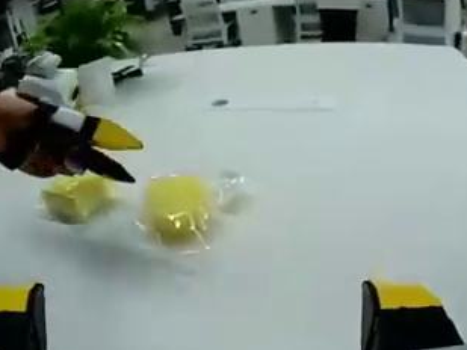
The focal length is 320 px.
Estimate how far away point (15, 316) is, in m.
0.077
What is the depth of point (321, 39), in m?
2.784
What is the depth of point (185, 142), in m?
0.580
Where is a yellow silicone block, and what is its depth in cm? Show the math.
Position in the image: (177, 198)
Endpoints: (145, 210), (212, 210)
Size in pixels = 212 - 145 = 67 px
Real size ~ 7.7 cm
Distance from the camera = focal length * real size / size in pixels = 320 * 7.7 / 67 = 36.8 cm
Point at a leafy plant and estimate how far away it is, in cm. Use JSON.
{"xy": [86, 32], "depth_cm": 82.7}
